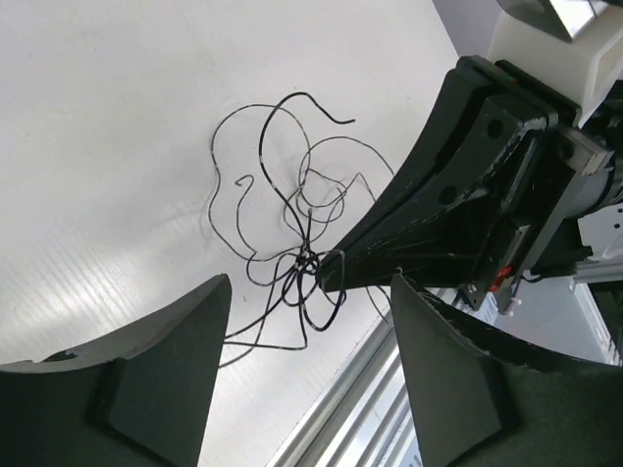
Which is farther out, the spot at (280, 119) or the spot at (536, 136)?

the spot at (280, 119)

Which is farther out, the spot at (249, 250) or the spot at (38, 98)?

the spot at (249, 250)

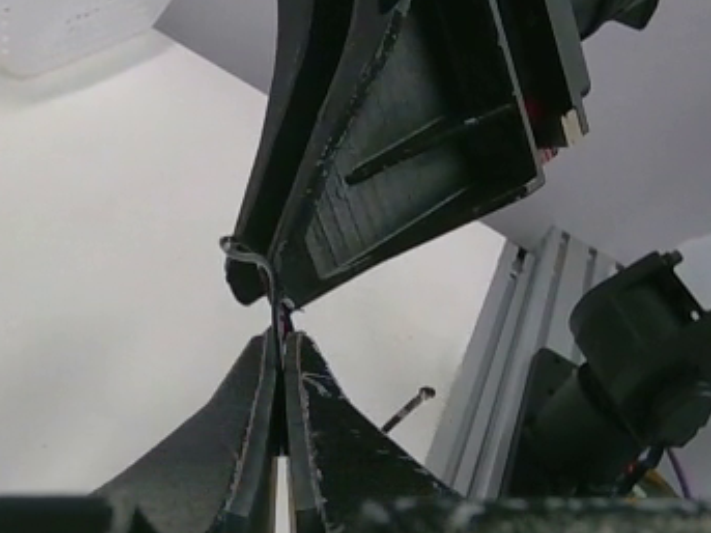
Which is farther out, the spot at (502, 488) or the spot at (343, 191)?

the spot at (502, 488)

Which is farther out, the spot at (357, 100) or the spot at (139, 351)?

the spot at (139, 351)

